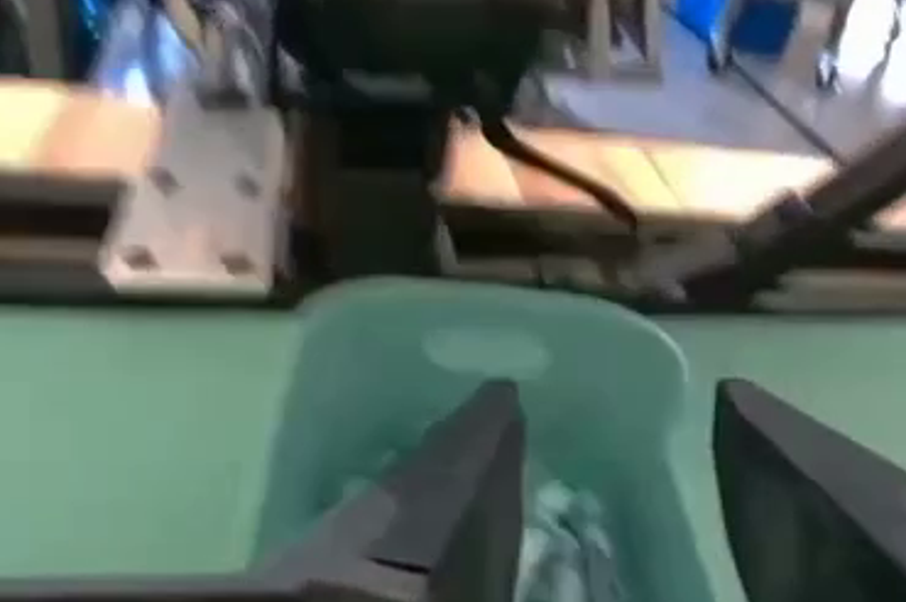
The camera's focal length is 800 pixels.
Input: Along the approach direction, how far must the gripper still advance to reach the pale teal bin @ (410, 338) (millimeters)?
Output: The forward distance from the fingertips along the tool axis to the pale teal bin is 85 mm.
Input: Could you tell me how far to the left or right the pale teal bin is from the fingers (millimeters)?
Output: Seen from the wrist camera, the pale teal bin is offset from the fingertips by 45 mm to the left.
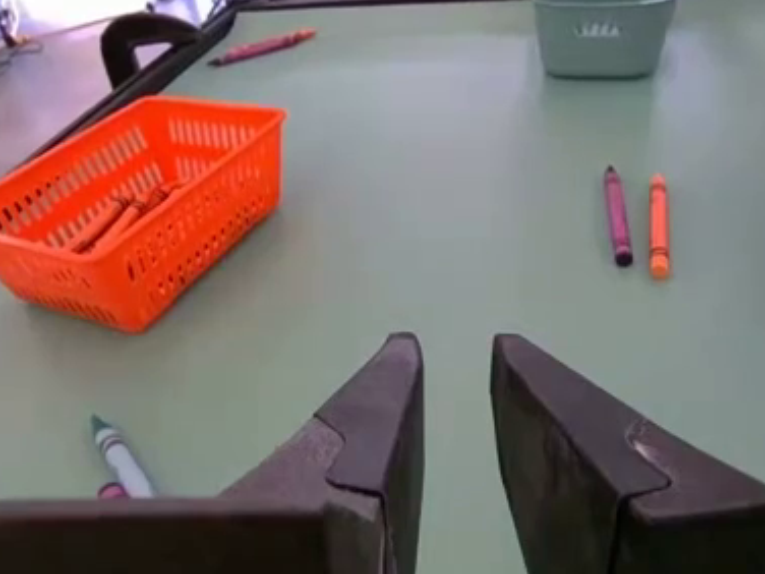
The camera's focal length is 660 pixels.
Input: Along the approach direction, how far must the gripper still advance to reach the purple crayon @ (617, 212) (millimeters)?
Output: The forward distance from the fingertips along the tool axis to the purple crayon @ (617, 212) is 258 mm.
Input: Could you tell me how far to the left or right the purple crayon @ (617, 212) is from the fingers (millimeters)?
Output: Seen from the wrist camera, the purple crayon @ (617, 212) is offset from the fingertips by 113 mm to the right.
